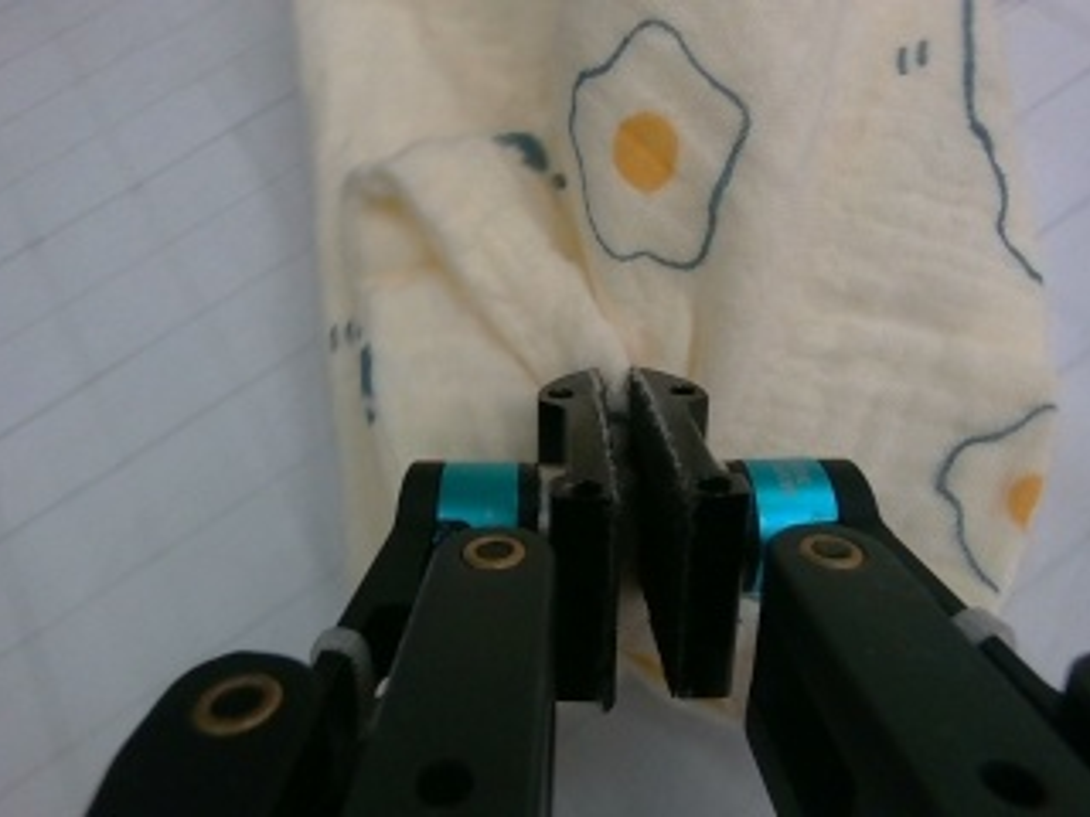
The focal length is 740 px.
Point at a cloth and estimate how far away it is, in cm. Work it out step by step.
Position in the image: (686, 188)
Endpoints: (328, 302), (1040, 302)
Size in pixels = 1040 − 328 = 712 px
Actual size ≈ 11.4 cm
Distance = focal length × actual size ÷ size in pixels = 740 × 11.4 ÷ 712 = 11.8 cm
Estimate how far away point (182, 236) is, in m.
0.150
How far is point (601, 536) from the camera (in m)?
0.076
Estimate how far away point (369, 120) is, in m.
0.136
